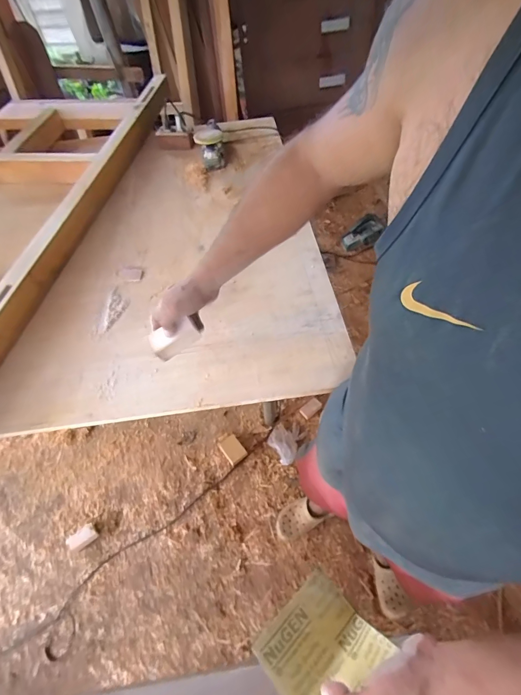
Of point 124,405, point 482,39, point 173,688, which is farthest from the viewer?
point 124,405

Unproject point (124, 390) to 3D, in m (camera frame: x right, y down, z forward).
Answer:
(-0.268, 0.085, 0.670)

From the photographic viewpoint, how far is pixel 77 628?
112.8 centimetres

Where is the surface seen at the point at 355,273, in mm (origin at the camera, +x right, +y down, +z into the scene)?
(575, -446, 2054)

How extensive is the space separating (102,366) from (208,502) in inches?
32.99

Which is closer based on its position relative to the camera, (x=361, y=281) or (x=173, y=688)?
(x=173, y=688)

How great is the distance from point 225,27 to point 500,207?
2345 millimetres

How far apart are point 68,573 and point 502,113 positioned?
1594 millimetres

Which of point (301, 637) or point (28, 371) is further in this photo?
point (28, 371)

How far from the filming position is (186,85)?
6.406ft

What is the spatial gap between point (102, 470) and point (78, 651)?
570mm

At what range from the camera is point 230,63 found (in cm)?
199.5

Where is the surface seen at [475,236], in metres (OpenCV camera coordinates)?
(0.119, -0.062, 0.188)

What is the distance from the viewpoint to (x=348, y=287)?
77.53 inches

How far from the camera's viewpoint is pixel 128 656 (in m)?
1.08

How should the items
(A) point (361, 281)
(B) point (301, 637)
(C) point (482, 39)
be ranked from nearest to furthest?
(C) point (482, 39), (B) point (301, 637), (A) point (361, 281)

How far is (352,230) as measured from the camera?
2107 millimetres

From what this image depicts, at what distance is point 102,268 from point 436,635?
4.816 ft

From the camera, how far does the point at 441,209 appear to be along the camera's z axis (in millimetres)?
205

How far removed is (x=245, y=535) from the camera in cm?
126.6

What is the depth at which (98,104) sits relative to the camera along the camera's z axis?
123.8 cm

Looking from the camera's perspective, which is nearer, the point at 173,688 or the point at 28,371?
the point at 173,688

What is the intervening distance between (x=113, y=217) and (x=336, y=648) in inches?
42.18
